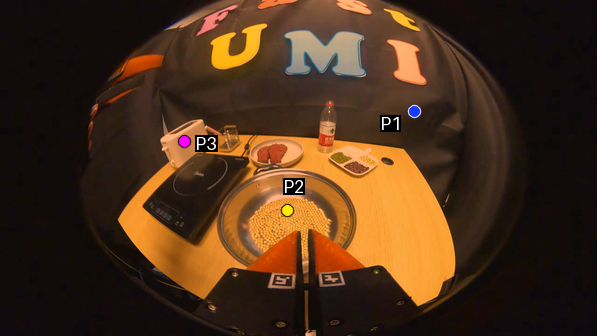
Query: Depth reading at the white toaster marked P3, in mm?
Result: 448 millimetres
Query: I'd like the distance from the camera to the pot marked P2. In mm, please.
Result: 342 millimetres
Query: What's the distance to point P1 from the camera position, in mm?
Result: 474 millimetres
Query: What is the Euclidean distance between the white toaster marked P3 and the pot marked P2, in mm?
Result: 494 millimetres
